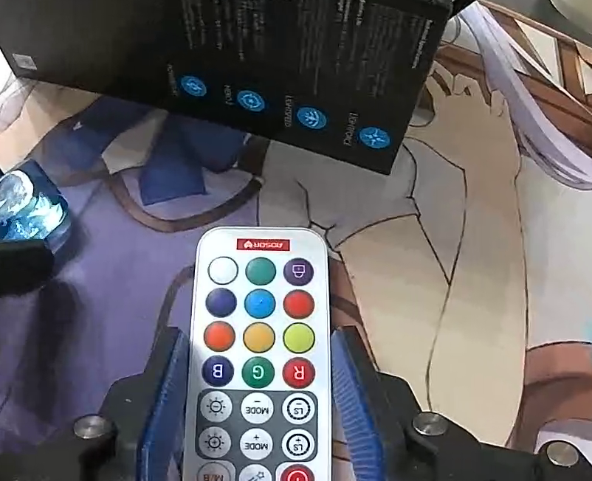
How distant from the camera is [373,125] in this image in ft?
0.483

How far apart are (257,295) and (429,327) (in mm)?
58

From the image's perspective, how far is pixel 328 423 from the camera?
0.377 ft

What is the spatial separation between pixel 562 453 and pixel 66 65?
8.32 inches

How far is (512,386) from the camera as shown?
134 millimetres

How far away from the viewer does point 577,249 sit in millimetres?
158

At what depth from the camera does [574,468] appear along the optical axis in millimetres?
64

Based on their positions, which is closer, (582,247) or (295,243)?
(295,243)

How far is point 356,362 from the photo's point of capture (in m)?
0.103

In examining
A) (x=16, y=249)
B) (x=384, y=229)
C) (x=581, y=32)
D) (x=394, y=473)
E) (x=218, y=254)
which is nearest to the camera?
(x=394, y=473)

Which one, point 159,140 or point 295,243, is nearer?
point 295,243

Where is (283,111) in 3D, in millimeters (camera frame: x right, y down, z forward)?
(-4, -45, 156)

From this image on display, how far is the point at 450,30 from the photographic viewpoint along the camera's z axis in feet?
0.682

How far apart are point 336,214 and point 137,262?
0.230 ft

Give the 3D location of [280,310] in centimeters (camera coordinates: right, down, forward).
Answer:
(-0.4, 2.0, 12.7)

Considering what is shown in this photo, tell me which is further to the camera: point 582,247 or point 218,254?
point 582,247

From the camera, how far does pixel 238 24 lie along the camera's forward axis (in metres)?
0.128

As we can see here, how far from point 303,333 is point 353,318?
23 mm

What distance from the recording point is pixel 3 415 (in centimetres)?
11.9

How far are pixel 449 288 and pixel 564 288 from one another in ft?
0.166

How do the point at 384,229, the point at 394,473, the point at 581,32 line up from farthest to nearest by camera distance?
the point at 581,32 → the point at 384,229 → the point at 394,473

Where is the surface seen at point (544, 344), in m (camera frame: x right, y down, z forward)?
(0.089, 0.037, 0.141)

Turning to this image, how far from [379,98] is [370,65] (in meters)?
0.013
